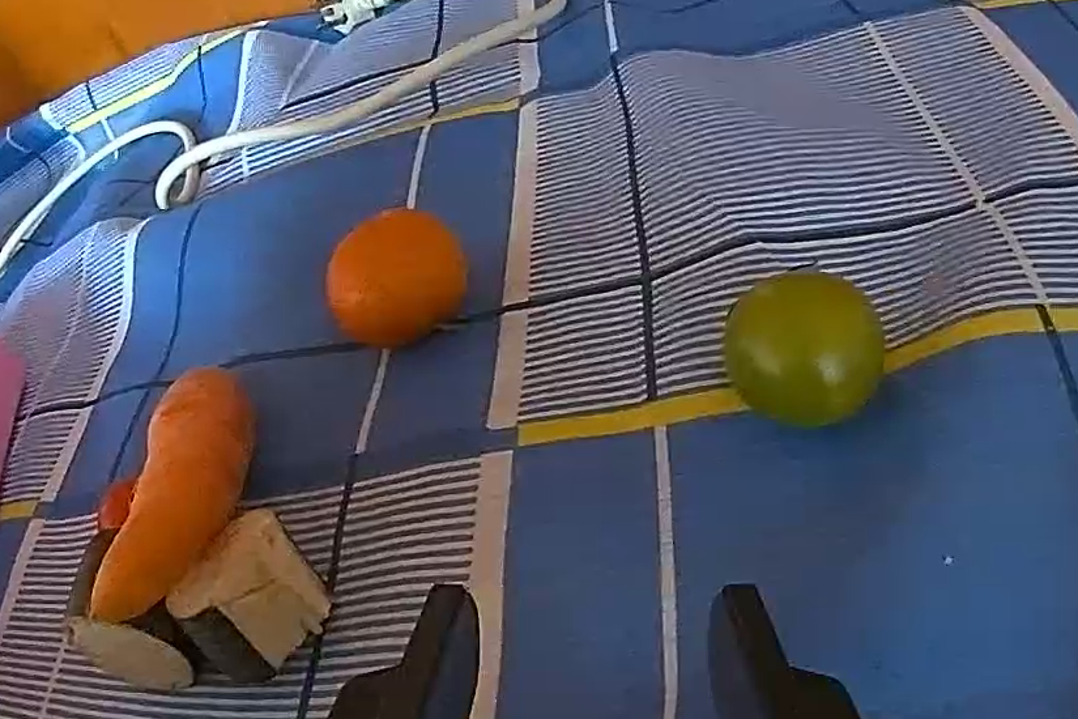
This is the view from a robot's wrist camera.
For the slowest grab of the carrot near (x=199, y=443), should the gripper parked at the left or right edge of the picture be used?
right

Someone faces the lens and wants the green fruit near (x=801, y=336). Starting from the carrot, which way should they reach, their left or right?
left

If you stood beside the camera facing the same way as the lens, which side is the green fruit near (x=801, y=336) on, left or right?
right

